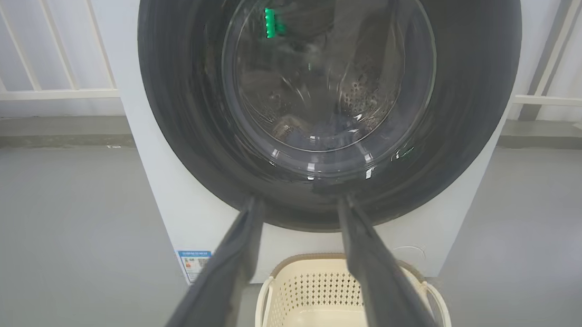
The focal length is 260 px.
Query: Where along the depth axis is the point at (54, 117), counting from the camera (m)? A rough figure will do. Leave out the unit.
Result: 1.33
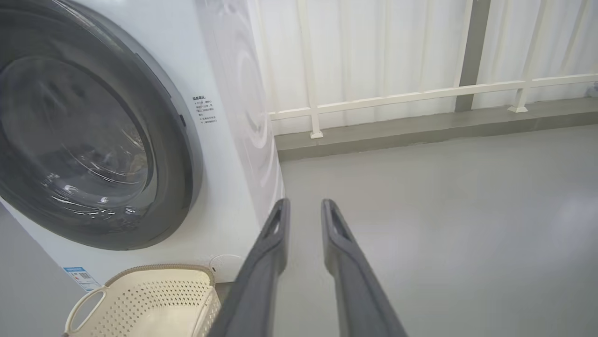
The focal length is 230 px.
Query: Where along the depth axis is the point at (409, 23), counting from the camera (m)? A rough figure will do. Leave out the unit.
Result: 1.11
